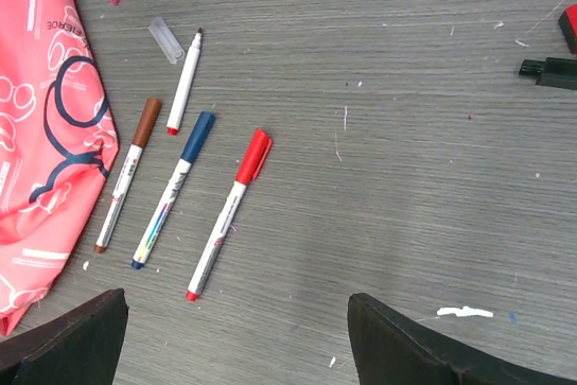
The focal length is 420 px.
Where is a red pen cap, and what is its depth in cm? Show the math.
Position in the image: (258, 151)
Edge pixels: (243, 184), (265, 133)
Apparent span = sqrt((265 - 243)^2 + (184 - 133)^2) = 56 px
Actual span ≈ 4.1 cm
Depth = focal length * actual span / apparent span = 420 * 4.1 / 56 = 30.7 cm
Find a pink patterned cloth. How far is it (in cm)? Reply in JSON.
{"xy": [12, 140], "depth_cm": 36.2}
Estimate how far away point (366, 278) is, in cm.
28.4
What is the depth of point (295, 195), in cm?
30.4
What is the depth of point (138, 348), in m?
0.358
